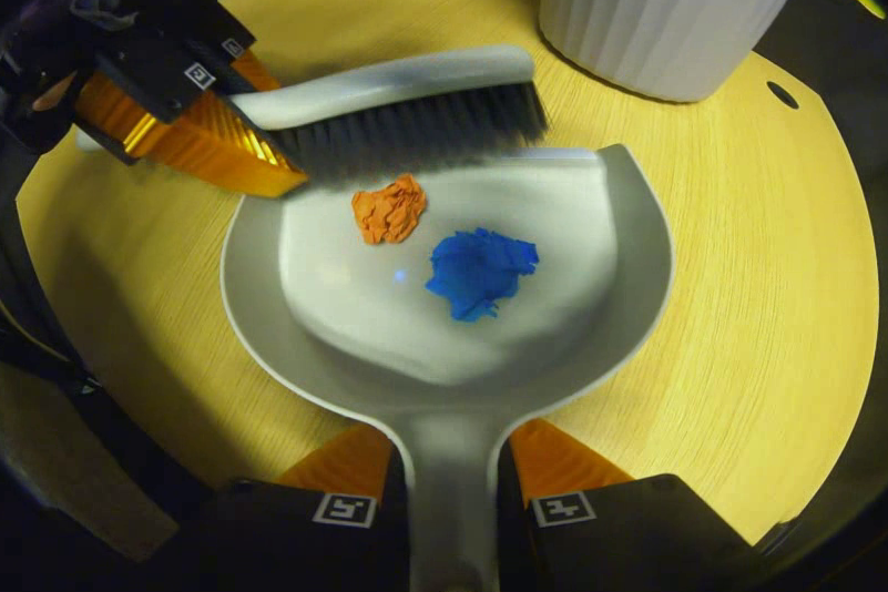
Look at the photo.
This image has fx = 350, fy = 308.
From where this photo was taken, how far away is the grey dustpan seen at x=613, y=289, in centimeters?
15.5 cm.

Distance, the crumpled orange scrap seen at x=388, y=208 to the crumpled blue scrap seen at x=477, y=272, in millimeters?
58 mm.

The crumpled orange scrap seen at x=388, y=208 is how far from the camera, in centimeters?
17.7 cm.

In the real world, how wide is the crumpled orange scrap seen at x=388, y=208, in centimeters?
3.8 cm.

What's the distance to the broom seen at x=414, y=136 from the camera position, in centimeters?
15.5 cm.

